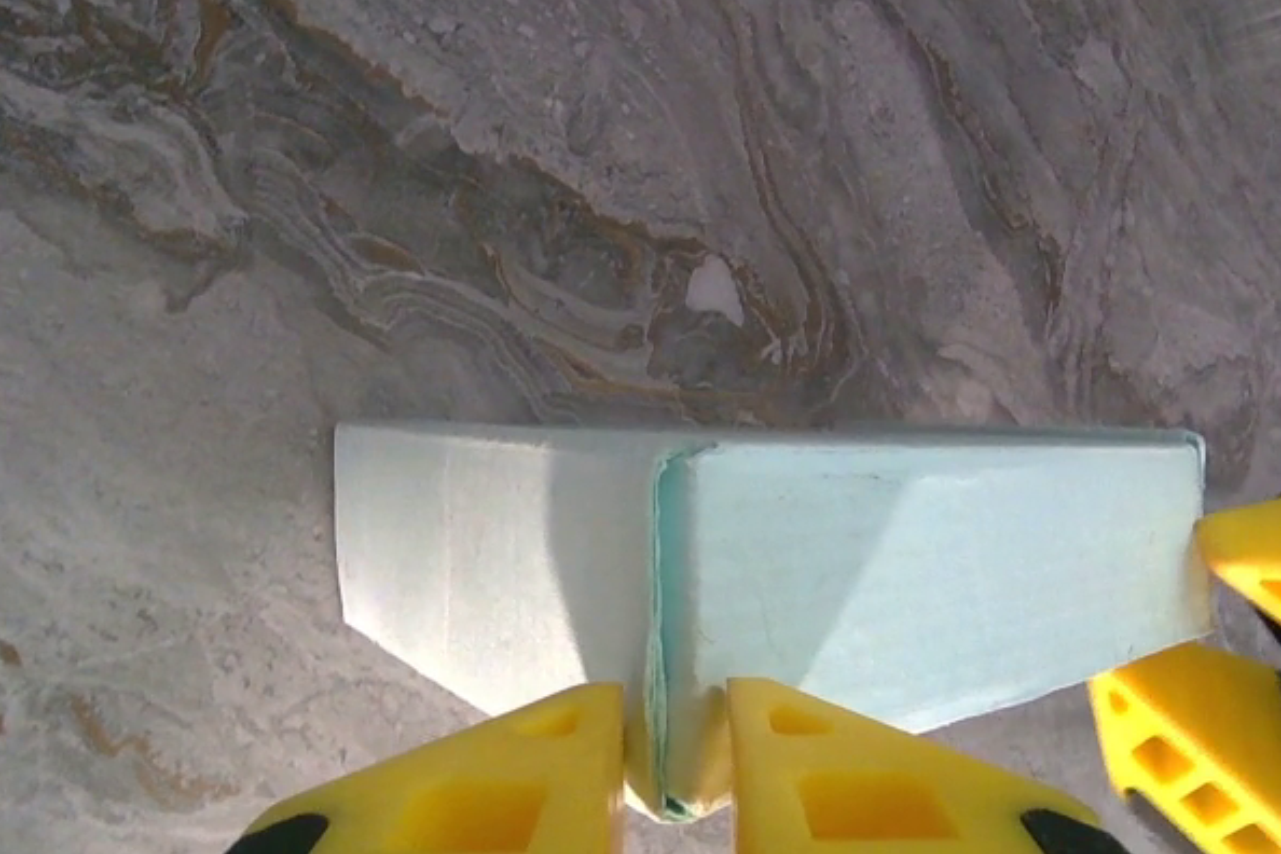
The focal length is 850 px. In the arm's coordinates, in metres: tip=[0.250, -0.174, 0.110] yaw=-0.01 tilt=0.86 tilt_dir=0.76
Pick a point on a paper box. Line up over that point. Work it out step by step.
Paper box: at (926, 574)
Going straight down, the gripper lands at: (657, 726)
Gap right in the picture: about 0.047 m
Gap up in the picture: about 0.014 m
Picture right, in the arm's axes = (cos(yaw), sin(yaw)) = (cos(-0.01), sin(-0.01)) = (1.000, -0.010)
Picture up, in the arm's axes = (-sin(yaw), cos(yaw)) = (0.010, 1.000)
Move = gap right * picture right + gap up * picture up = 0.047 * (1.000, -0.010) + 0.014 * (0.010, 1.000) = (0.047, 0.014) m
Goal = tip + move = (0.250, -0.174) + (0.047, 0.014) = (0.297, -0.160) m
Distance to move = sqrt(0.047^2 + 0.014^2) = 0.049 m
Lined up before the move (within 0.02 m)? 0.049 >= 0.02, so no
